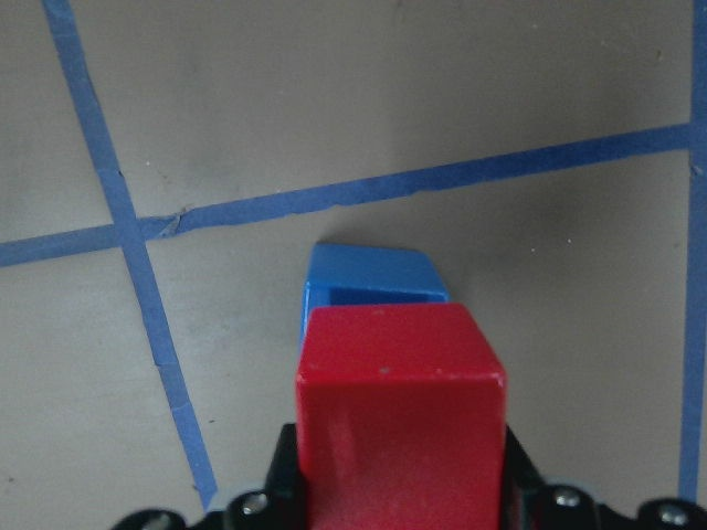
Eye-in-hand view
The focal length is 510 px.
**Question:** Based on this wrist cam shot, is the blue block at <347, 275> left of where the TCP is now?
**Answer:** yes

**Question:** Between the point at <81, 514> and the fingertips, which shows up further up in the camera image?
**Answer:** the fingertips

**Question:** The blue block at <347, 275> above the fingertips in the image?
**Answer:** yes

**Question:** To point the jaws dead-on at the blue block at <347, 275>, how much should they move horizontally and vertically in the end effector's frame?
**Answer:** 0.015 meters left, 0.052 meters up

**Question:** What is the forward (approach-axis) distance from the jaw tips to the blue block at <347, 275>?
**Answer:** roughly 0.025 meters

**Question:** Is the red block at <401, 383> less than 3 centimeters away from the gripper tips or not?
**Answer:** no

